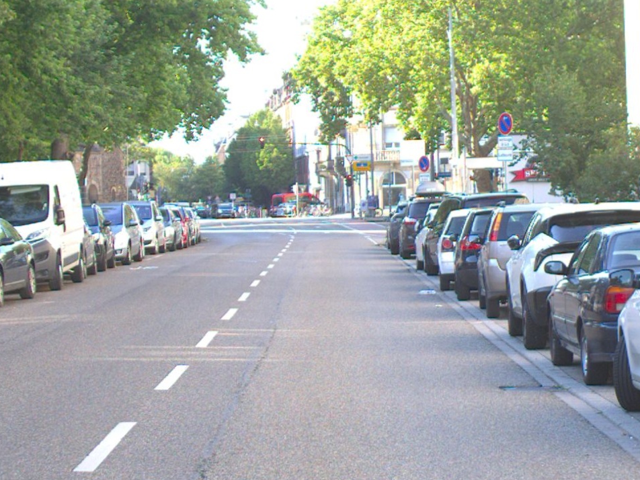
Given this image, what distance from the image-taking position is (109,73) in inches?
2996

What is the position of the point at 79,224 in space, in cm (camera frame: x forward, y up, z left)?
(4290, 29, 446)

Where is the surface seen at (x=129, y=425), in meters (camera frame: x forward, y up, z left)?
(16.98, -1.36, 1.40)

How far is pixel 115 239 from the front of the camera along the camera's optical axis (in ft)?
178

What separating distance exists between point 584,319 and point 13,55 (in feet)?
139

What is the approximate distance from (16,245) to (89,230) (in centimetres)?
569

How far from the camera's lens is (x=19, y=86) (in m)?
63.4

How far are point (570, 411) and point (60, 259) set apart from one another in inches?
989

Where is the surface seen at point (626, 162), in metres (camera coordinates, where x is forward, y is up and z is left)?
(73.39, 2.47, -9.80)

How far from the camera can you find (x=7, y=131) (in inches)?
2957

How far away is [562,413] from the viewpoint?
58.5 feet

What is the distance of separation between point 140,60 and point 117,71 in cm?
86

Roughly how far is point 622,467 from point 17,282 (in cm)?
2300

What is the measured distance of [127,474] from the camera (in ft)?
45.4

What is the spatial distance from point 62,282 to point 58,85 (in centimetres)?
2276

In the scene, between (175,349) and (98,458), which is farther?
(175,349)

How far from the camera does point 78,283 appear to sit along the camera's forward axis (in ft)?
139

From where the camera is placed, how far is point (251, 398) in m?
19.2

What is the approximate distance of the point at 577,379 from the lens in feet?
70.2
